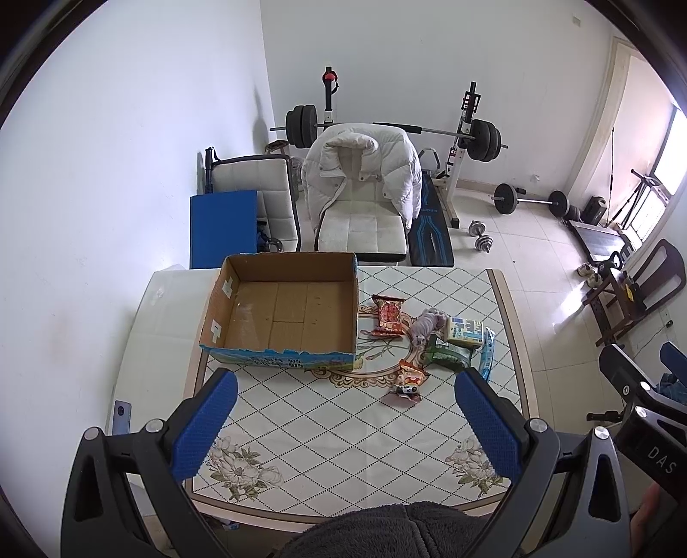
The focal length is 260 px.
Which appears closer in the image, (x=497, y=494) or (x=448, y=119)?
(x=497, y=494)

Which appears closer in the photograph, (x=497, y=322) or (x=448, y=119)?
(x=497, y=322)

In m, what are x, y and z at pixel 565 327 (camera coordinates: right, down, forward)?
(1.516, 0.245, 1.341)

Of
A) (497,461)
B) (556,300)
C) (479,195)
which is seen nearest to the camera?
(497,461)

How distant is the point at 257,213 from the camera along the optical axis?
1093 mm

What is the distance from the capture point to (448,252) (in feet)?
5.076

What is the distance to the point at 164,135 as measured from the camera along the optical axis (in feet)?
2.112

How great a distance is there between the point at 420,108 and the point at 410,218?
1.059 m

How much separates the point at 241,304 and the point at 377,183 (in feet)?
3.096

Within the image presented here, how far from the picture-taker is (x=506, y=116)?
150.7 centimetres

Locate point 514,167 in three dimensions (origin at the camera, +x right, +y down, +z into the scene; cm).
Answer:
(159.1, -118.7, 191.4)

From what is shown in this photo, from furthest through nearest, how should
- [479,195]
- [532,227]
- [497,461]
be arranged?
[479,195] → [532,227] → [497,461]

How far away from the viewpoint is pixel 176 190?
2.616 feet

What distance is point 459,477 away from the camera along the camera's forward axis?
16.28 inches

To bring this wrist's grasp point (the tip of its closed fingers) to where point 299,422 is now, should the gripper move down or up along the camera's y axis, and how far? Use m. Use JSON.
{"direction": "down", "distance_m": 0.234}

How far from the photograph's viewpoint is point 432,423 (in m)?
0.486

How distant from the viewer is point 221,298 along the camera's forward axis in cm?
58.2

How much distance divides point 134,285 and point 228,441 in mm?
568

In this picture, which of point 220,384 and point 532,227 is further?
point 532,227

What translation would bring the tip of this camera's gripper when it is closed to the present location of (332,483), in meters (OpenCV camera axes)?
(-0.028, 0.341, 0.286)

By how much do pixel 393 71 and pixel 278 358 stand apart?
1985 millimetres

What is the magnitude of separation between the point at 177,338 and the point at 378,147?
1127mm

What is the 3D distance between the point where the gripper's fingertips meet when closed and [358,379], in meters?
0.443

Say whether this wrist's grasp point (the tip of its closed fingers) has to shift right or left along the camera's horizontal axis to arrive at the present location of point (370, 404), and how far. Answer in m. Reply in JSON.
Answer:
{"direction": "right", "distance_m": 0.049}

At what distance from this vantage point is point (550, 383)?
114.1 cm

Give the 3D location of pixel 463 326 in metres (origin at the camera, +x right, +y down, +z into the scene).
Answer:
(0.271, 0.080, 0.565)

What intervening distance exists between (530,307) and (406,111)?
5.553 feet
